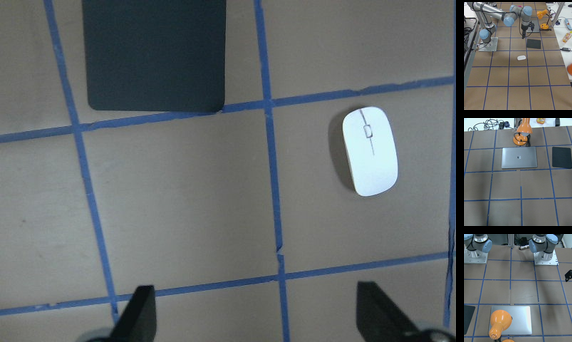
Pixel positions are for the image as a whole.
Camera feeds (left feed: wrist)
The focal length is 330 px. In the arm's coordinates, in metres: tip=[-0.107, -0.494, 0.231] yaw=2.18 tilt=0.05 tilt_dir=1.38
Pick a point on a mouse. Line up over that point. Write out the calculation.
Mouse: pixel (371, 150)
Spot straight below the gripper: (233, 189)
Error right in the picture ≈ 0.167 m
Error up in the picture ≈ 0.044 m
Picture right, in the arm's axes = (cos(yaw), sin(yaw)) = (cos(2.18), sin(2.18)) = (-0.572, 0.820)
Picture up, in the arm's axes = (-sin(yaw), cos(yaw)) = (-0.820, -0.572)
Move = error right × picture right + error up × picture up = 0.167 × (-0.572, 0.820) + 0.044 × (-0.820, -0.572) = (-0.132, 0.112) m
Goal = tip + move = (-0.107, -0.494) + (-0.132, 0.112) = (-0.239, -0.382) m
Length of the move = √((-0.132)² + 0.112²) = 0.173 m
Lined up before moving (within 0.02 m)? 0.173 ≥ 0.02, so no
